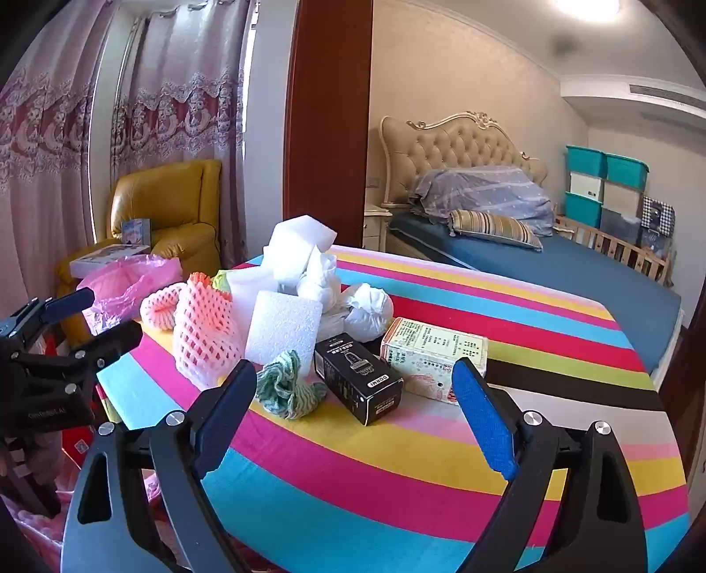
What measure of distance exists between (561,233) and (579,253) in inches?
57.73

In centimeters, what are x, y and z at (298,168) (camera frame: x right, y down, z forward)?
(-17.9, -38.4, 78.1)

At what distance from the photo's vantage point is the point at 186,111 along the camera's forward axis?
1.327 meters

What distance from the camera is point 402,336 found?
0.836 feet

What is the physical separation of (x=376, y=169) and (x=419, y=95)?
806mm

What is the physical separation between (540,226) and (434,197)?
38.97 inches

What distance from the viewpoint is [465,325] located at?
36.6 centimetres

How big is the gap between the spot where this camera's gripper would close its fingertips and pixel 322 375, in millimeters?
141

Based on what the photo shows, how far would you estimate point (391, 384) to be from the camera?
213 millimetres

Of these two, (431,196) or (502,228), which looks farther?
(431,196)

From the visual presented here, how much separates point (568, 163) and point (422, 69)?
225.0 cm

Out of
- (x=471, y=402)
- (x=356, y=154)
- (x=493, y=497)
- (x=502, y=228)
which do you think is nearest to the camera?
(x=471, y=402)

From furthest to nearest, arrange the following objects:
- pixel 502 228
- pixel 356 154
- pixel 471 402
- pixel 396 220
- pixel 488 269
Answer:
pixel 396 220 → pixel 502 228 → pixel 488 269 → pixel 356 154 → pixel 471 402

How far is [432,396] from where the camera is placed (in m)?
0.243

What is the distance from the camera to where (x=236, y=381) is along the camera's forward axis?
0.092 meters

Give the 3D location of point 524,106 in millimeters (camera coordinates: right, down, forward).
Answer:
(1861, -2039, 2035)

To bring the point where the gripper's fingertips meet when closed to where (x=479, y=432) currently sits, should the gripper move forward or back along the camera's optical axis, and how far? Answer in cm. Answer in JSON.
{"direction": "back", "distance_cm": 4.6}

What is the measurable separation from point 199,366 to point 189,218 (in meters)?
1.530

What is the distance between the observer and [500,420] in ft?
0.233

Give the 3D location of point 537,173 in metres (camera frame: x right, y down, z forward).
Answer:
(1.974, -1.274, 2.269)

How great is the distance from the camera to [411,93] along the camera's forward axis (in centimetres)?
179.0

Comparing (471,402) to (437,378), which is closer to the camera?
(471,402)

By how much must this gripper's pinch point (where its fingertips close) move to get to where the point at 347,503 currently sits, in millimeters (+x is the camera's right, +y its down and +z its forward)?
(-7, 114, 20)

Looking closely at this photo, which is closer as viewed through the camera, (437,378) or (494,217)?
(437,378)

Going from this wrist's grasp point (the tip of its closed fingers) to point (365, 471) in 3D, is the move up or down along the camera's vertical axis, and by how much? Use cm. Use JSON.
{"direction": "down", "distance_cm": 10.1}

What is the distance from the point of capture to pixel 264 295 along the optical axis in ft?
0.794

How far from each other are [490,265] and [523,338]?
89.1 centimetres
